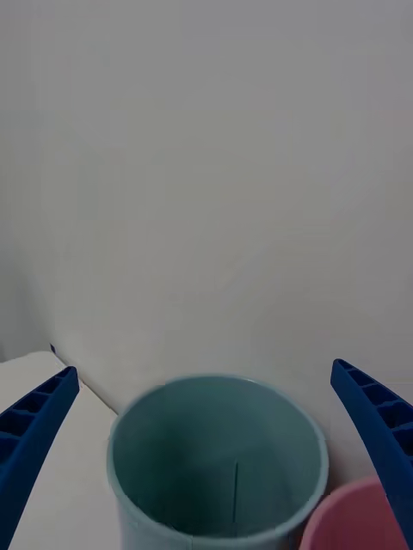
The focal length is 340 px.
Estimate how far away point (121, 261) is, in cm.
48.6
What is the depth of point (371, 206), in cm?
23.1
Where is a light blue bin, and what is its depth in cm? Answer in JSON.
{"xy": [173, 465], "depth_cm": 34.1}
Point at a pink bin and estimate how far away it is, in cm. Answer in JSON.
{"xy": [361, 523], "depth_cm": 22.2}
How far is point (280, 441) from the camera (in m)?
0.304
